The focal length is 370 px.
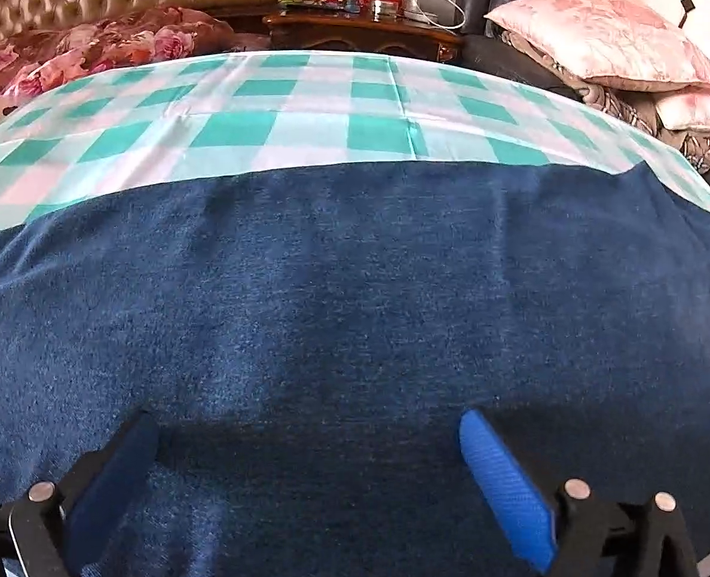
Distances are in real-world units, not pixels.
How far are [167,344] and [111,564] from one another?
0.259ft

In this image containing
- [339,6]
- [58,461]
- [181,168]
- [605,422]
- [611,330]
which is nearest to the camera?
[58,461]

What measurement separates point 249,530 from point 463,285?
117 mm

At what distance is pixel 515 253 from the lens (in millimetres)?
161

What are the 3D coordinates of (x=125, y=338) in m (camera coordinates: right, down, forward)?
(-0.085, 0.018, 0.117)

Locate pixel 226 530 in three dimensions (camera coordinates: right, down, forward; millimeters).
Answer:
(-33, 66, 80)

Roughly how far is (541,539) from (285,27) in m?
1.11

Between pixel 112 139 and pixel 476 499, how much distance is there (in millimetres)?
344

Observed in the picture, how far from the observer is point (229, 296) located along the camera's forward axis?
0.440ft

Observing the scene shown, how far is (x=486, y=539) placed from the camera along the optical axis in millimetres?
86

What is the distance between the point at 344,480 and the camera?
95 millimetres

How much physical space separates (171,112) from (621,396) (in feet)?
1.25

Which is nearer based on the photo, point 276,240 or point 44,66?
point 276,240

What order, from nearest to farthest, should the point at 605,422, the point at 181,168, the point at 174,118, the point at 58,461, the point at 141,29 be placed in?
the point at 58,461 < the point at 605,422 < the point at 181,168 < the point at 174,118 < the point at 141,29

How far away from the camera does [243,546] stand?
0.08 m

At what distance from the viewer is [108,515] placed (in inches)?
2.31

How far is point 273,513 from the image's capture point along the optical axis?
0.09 metres

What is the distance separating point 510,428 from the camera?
10.9 centimetres

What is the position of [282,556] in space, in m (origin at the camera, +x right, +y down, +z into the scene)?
(-0.017, 0.071, 0.077)

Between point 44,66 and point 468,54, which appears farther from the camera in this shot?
point 468,54

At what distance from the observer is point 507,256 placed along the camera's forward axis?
0.522 feet

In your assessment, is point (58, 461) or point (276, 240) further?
point (276, 240)

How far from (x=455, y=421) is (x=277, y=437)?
56 mm
